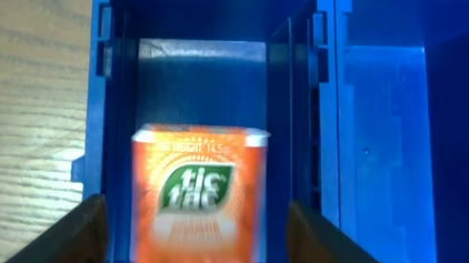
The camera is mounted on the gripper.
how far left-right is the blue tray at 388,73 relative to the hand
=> Right by 0.116 metres
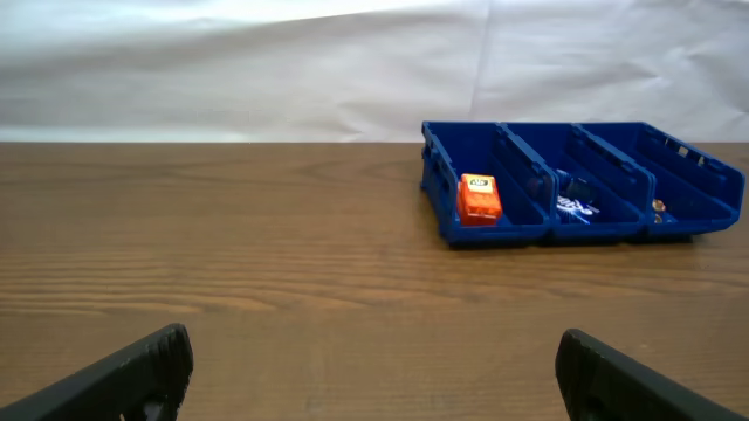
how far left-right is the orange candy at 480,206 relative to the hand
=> Right by 0.096 metres
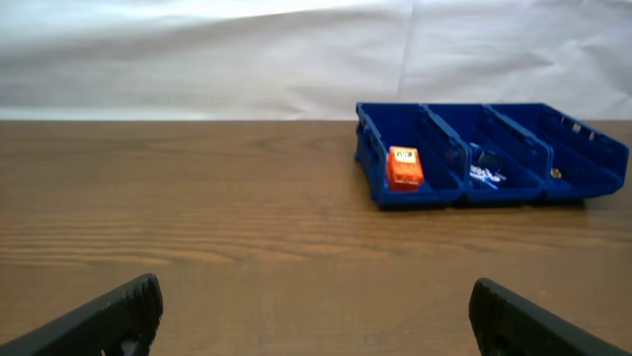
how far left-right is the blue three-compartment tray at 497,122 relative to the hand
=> Right by 0.237 metres
